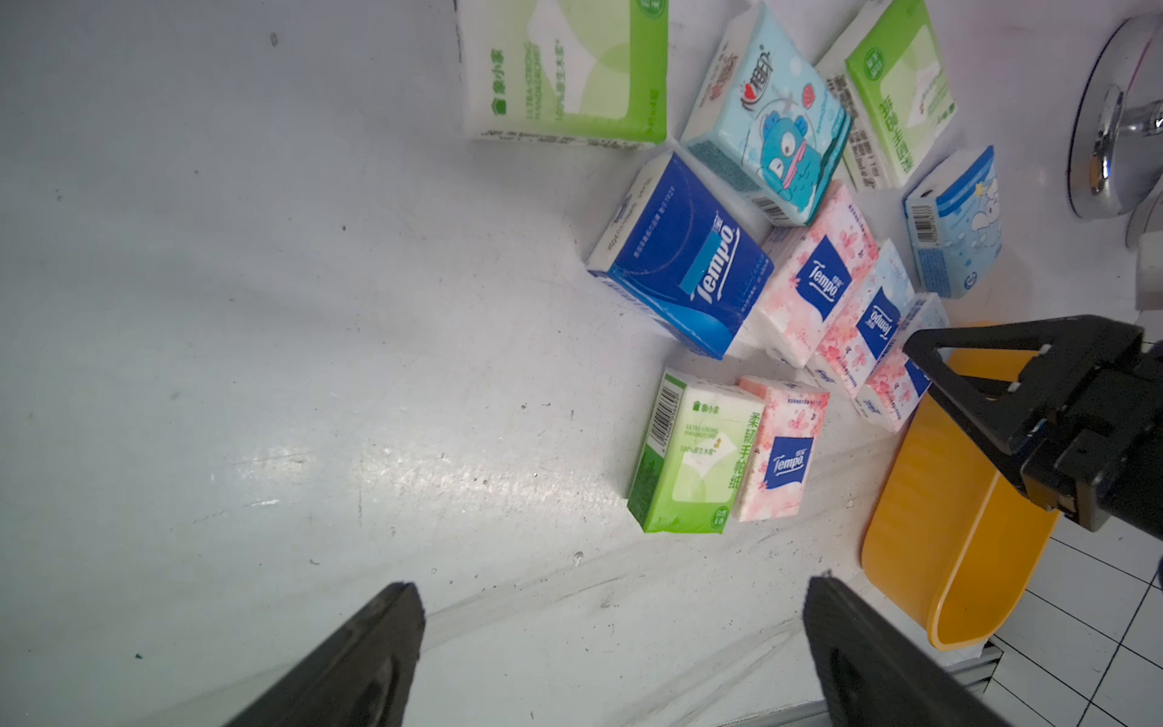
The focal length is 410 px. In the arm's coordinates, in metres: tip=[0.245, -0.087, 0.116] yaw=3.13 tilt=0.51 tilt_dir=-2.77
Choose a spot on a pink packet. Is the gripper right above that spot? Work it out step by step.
Pink packet: at (793, 402)
Spot straight below the gripper: (491, 426)
Gap right in the image ≈ 0.152 m
Gap up in the image ≈ -0.005 m (measured parallel to the ground, though from here the point appears above the landing spot)
Image right, in the arm's axes = (cos(yaw), sin(yaw)) = (cos(3.13), sin(3.13)) = (-1.000, 0.012)
Image up, in the arm's axes = (-sin(yaw), cos(yaw)) = (-0.012, -1.000)
Move = gap right * image right + gap up * image up = 0.152 * (-1.000, 0.012) + (-0.005) * (-0.012, -1.000) = (-0.152, 0.007) m
Target = tip + move = (0.245, -0.087) + (-0.152, 0.007) = (0.093, -0.080) m
Distance to move = sqrt((-0.152)^2 + 0.007^2) = 0.152 m
Lined up (within 0.02 m)? 0.152 >= 0.02, so no
